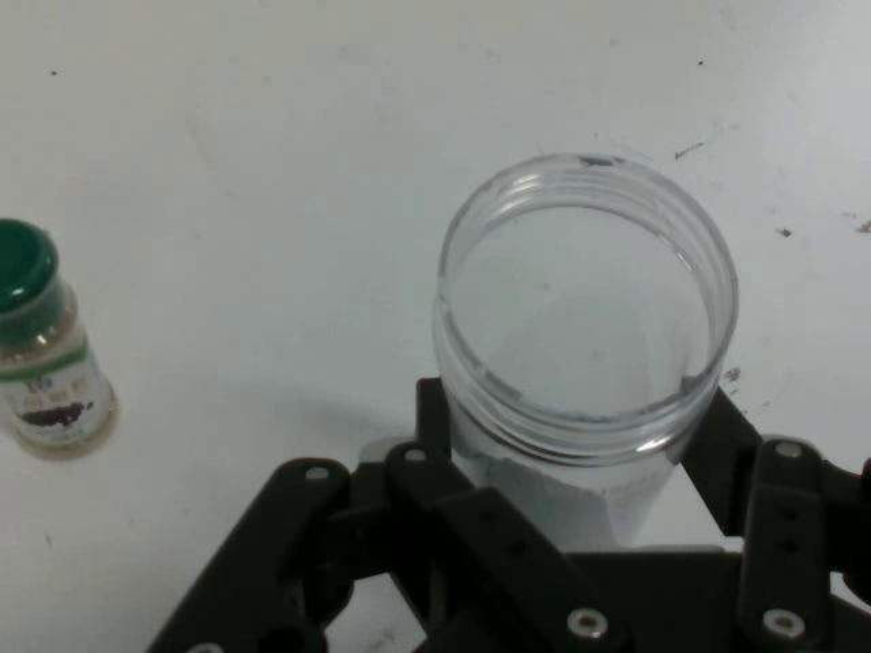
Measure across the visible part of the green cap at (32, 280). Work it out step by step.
True size ≈ 3.6 cm
Edges: (32, 226), (32, 339)
Size in pixels = 339 − 226 = 113 px
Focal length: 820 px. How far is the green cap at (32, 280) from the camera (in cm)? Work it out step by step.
Depth = focal length × true size / size in pixels = 820 × 3.6 / 113 = 26.1 cm
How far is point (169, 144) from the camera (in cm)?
42.1
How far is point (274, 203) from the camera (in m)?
0.41
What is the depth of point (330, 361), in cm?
35.8
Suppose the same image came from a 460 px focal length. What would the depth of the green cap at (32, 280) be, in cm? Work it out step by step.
Depth = focal length × true size / size in pixels = 460 × 3.6 / 113 = 14.7 cm
